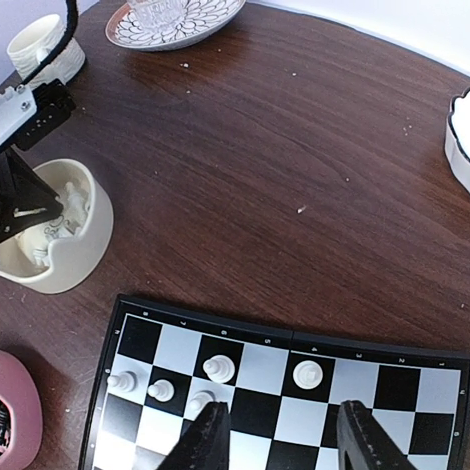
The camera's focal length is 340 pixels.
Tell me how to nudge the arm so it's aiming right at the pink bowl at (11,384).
To point right at the pink bowl, I need to shift 21.9 cm left and 10.3 cm down.
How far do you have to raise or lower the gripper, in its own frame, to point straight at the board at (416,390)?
In the gripper frame, the vertical correction needed to align with the board at (416,390) is 9.6 cm down.
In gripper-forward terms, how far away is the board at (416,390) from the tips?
Ignoring sideways offset, the board is ahead of the fingertips along the gripper's axis by 8.6 cm.
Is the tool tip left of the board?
Yes
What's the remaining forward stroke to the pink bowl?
Depth-wise, along the approach, the pink bowl lies in front of the fingers by 7.1 cm.
